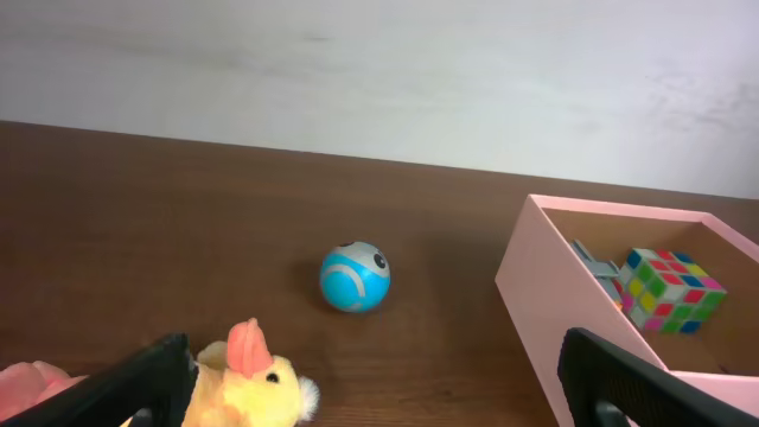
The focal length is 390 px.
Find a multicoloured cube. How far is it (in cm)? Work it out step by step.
Position in the image: (673, 295)
Opposite edges: (666, 332), (676, 252)
Size in the image = sqrt((676 - 666)**2 + (332 - 252)**2) = 81 px
Real size ~ 7.6 cm
Distance from the camera = focal length * real size / size in the image = 390 * 7.6 / 81 = 36.6 cm
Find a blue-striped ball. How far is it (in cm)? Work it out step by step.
Position in the image: (354, 279)
Opposite edges: (320, 276), (389, 276)
Size in the image = 389 - 320 = 69 px
Real size ~ 5.5 cm
Distance from the camera = focal length * real size / size in the image = 390 * 5.5 / 69 = 31.1 cm
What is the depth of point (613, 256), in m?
0.374
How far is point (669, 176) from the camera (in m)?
0.691
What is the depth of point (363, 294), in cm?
30.0
